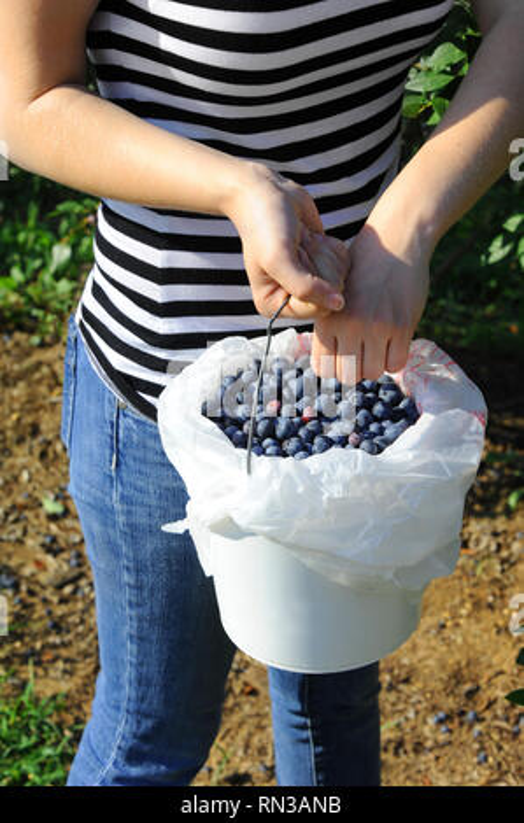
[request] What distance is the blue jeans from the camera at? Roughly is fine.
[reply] 5 feet
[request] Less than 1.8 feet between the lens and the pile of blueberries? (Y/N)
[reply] N
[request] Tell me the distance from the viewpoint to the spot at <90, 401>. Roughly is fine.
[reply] 5 feet
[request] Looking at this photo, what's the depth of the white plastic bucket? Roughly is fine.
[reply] 4 feet
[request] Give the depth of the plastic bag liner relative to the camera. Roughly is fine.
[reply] 4 feet
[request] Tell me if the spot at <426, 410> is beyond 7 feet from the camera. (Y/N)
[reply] N
